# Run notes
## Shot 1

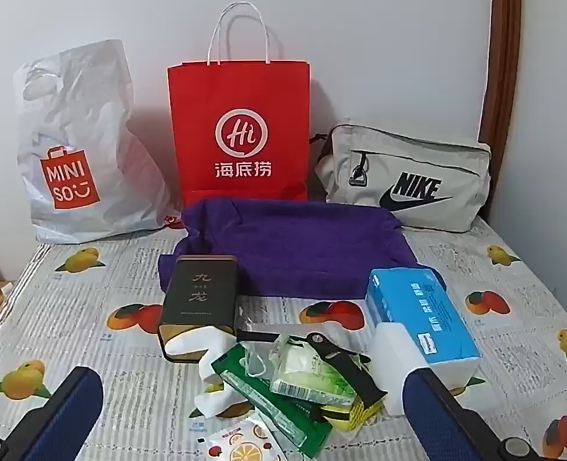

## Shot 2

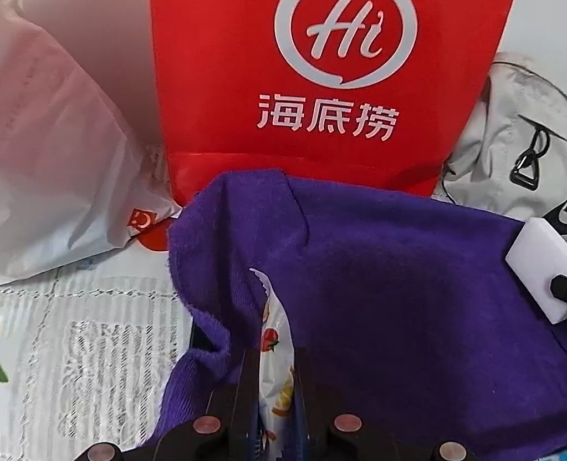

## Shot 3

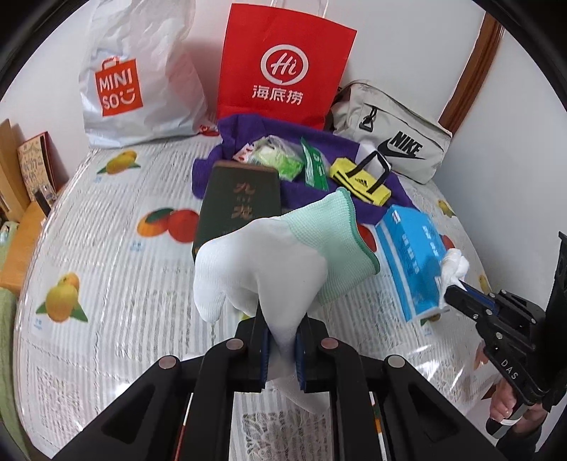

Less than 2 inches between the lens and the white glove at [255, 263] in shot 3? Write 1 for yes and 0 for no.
0
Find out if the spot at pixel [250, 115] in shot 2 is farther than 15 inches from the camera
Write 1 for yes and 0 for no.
0
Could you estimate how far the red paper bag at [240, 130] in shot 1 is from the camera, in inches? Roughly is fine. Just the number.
23
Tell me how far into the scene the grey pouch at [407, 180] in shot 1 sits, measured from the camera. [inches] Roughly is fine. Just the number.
25
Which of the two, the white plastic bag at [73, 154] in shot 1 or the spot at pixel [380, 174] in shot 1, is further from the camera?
spot at pixel [380, 174] in shot 1
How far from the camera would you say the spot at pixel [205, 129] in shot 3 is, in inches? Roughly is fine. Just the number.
15
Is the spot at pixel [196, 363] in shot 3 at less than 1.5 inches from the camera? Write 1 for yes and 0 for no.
0
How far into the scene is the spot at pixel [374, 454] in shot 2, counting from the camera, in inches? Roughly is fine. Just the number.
2
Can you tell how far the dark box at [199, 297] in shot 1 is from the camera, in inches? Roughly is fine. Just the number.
15
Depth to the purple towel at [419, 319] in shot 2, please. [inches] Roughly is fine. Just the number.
9
